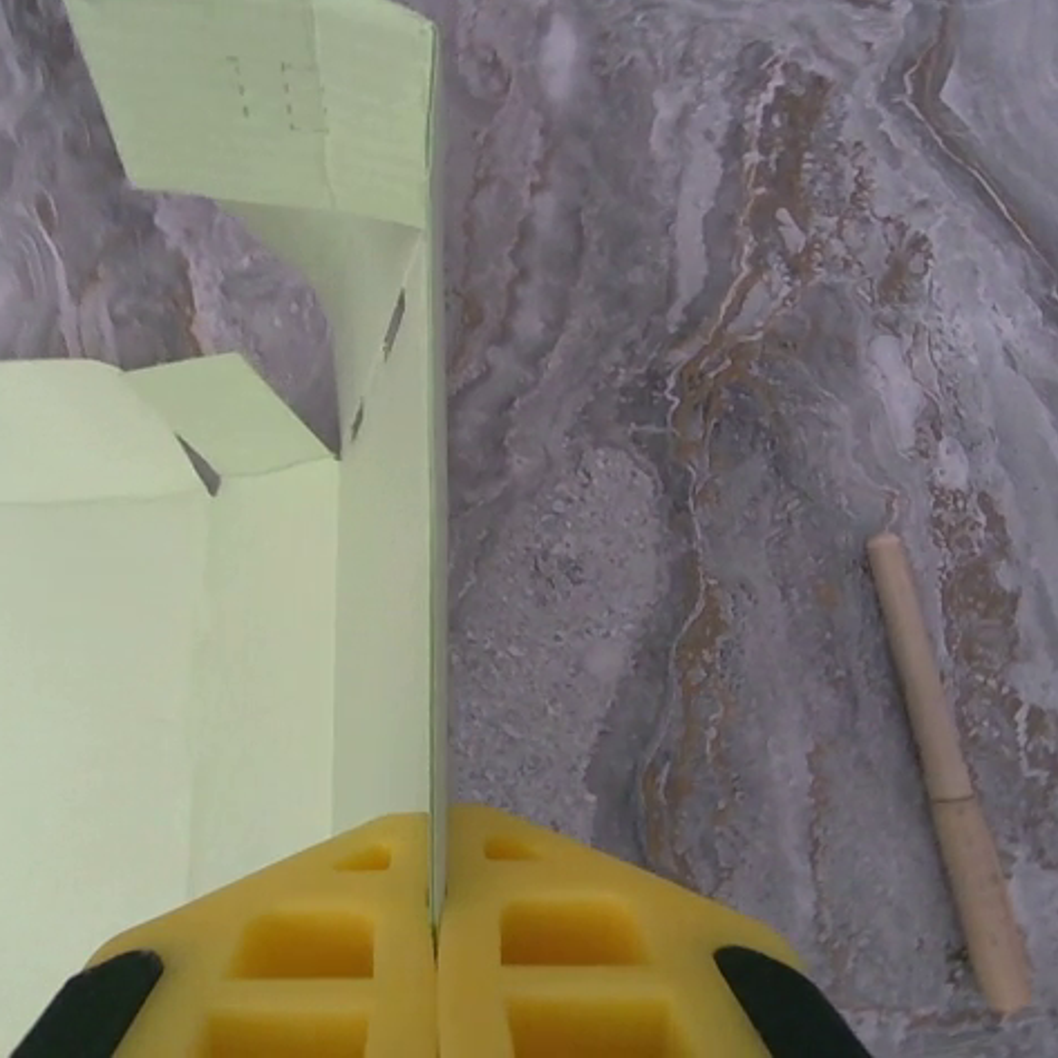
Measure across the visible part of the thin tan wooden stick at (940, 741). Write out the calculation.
Physical span ≈ 13.9 cm
Opposite edges: (885, 533), (1013, 1013)
Apparent span = √((1013 - 885)² + (1013 - 533)²) = 497 px
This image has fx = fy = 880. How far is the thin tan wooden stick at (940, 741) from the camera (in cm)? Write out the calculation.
Distance = focal length × physical span / apparent span = 880 × 13.9 / 497 = 24.6 cm
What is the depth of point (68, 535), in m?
0.23
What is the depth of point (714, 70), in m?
0.30
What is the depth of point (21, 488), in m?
0.24
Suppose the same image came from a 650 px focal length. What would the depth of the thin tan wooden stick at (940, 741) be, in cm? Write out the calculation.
Distance = focal length × physical span / apparent span = 650 × 13.9 / 497 = 18.2 cm
